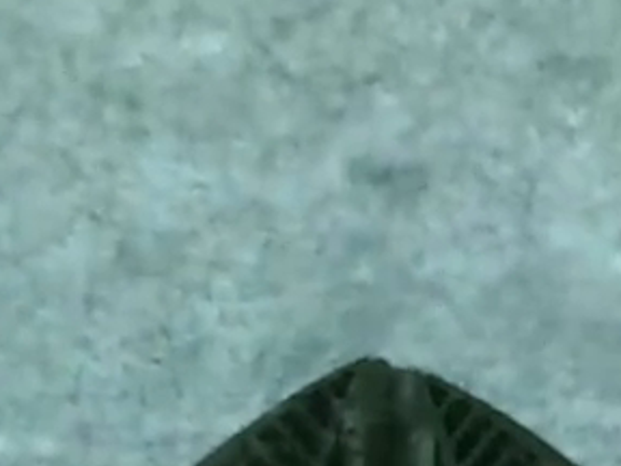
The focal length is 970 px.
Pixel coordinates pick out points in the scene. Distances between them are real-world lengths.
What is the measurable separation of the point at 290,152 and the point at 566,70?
1.35 inches

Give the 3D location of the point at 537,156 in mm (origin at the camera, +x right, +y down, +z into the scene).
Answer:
(27, -9, 112)

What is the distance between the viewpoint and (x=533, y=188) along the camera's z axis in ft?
0.369

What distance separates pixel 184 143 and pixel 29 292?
27 mm

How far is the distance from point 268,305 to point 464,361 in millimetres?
25

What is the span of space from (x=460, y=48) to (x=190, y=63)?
32mm

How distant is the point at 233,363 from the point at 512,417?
3.5cm

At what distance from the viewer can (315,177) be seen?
118 mm

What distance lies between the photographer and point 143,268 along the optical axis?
123 mm

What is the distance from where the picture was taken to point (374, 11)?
0.375 feet

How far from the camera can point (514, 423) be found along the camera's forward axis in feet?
0.343

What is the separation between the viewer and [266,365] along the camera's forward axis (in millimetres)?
121

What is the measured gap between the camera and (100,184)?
0.123 m

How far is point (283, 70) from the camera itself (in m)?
0.117

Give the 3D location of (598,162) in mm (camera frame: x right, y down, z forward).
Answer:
(34, -8, 111)

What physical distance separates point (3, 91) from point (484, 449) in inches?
2.81

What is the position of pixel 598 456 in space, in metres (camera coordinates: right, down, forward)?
(0.035, 0.027, 0.114)

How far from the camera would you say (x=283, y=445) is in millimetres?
106
